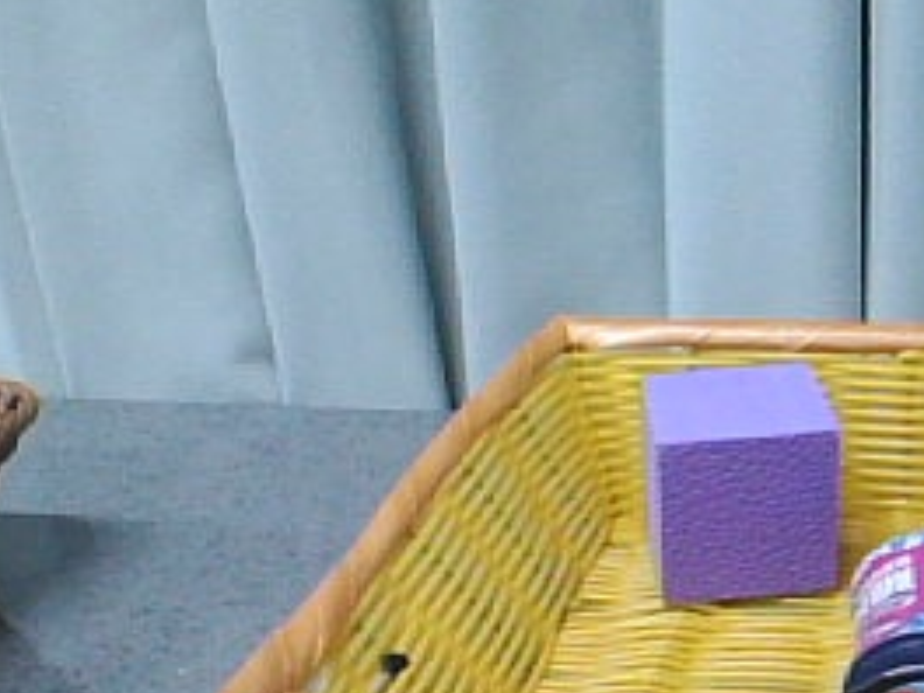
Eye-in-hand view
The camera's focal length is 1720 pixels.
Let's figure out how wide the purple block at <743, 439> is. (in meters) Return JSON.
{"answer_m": 0.061}
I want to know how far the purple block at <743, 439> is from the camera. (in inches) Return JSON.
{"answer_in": 21.5}
